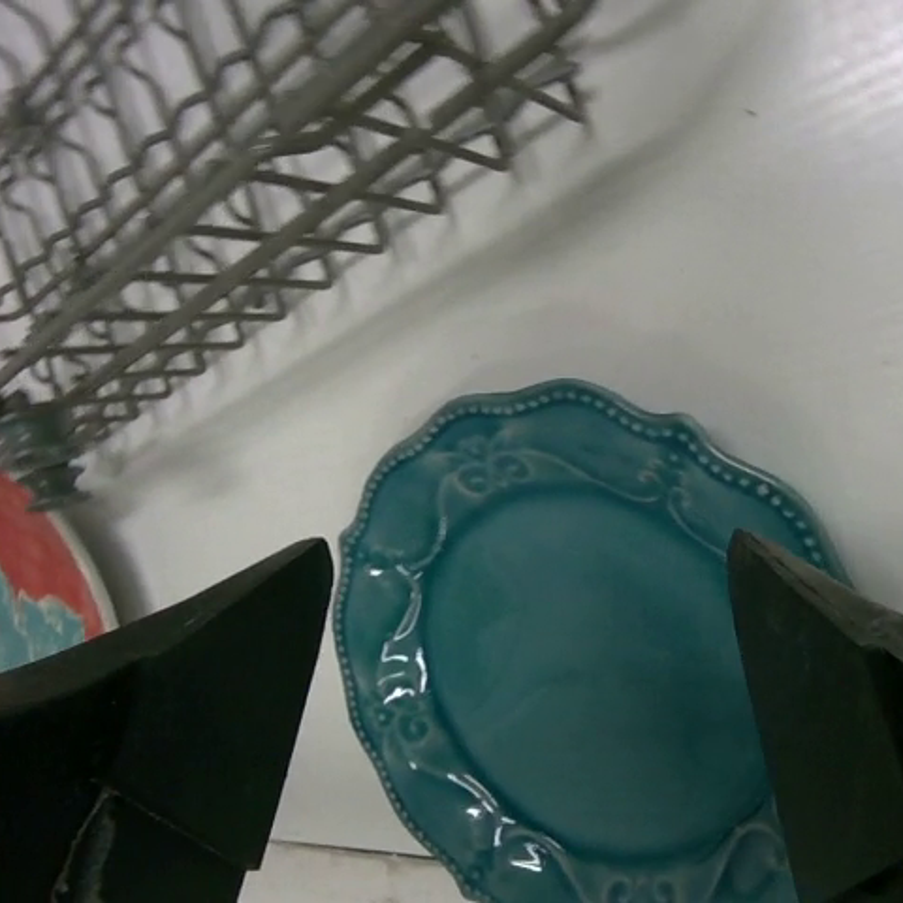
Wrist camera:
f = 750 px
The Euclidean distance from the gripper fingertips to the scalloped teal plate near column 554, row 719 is 0.13 m.
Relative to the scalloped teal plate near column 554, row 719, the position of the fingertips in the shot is higher.
